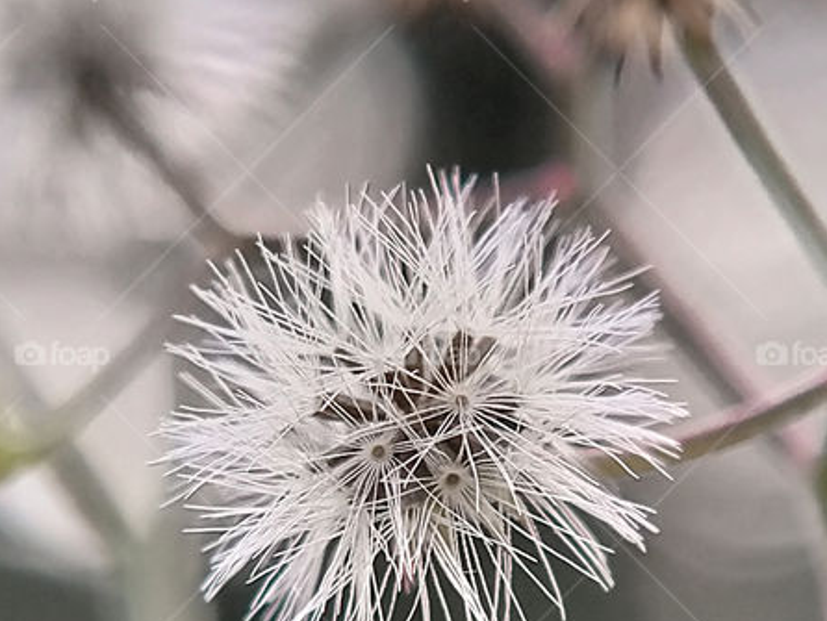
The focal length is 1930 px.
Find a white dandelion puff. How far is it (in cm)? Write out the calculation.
Position in the image: (414, 421)
Endpoints: (210, 551), (625, 284)
Apparent size = √((625 - 210)² + (551 - 284)²) = 493 px
Real size ≈ 1.3 cm
Distance = focal length · real size / apparent size = 1930 · 1.3 / 493 = 5.1 cm
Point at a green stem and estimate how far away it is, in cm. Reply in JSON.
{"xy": [770, 169], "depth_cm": 5.0}
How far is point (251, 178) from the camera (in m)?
0.060
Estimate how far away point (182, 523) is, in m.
0.059
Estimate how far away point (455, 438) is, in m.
0.051
